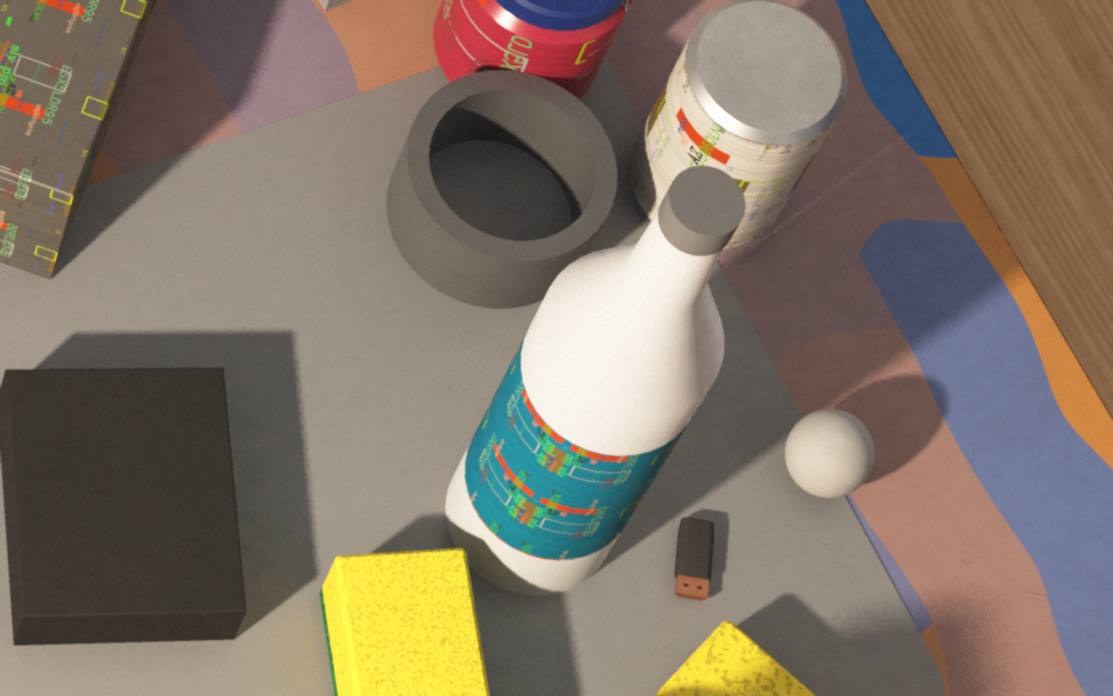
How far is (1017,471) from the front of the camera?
191.8cm

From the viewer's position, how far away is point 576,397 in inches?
65.81

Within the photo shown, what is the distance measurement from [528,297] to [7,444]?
251 mm

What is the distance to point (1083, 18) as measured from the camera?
2938 millimetres

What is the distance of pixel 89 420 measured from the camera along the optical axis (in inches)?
70.28

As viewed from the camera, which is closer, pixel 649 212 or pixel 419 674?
pixel 419 674

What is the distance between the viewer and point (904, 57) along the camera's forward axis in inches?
113.78

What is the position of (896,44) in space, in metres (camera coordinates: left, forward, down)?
(-0.233, 2.893, -0.208)

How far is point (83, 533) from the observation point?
1.762m

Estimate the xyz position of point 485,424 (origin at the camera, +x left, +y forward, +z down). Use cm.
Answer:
(3.0, 177.2, 3.2)

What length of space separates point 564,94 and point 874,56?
18.3 centimetres

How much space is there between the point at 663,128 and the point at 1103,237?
1.037 metres

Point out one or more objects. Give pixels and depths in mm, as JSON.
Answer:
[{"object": "box", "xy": [120, 505], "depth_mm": 1771}]

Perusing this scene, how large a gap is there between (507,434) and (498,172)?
0.216 meters

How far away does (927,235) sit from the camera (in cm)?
196.1

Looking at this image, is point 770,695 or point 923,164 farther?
point 923,164

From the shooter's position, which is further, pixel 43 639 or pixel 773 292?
pixel 773 292

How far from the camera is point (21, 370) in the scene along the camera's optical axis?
5.866 ft
